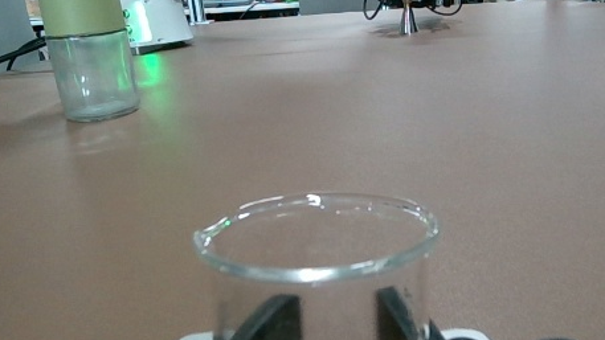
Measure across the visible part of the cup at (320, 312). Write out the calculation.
Physical size ≈ 4.5 cm
Edge pixels: (217, 312), (426, 312)
Size in pixels = 426 − 217 = 209 px
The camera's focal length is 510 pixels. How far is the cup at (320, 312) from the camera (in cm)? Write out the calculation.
Depth = focal length × physical size ÷ size in pixels = 510 × 4.5 ÷ 209 = 11.0 cm
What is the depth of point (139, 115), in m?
0.518
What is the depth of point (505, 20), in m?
1.162
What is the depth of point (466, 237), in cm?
24.0
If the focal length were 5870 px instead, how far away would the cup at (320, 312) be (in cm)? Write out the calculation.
Depth = focal length × physical size ÷ size in pixels = 5870 × 4.5 ÷ 209 = 126.4 cm
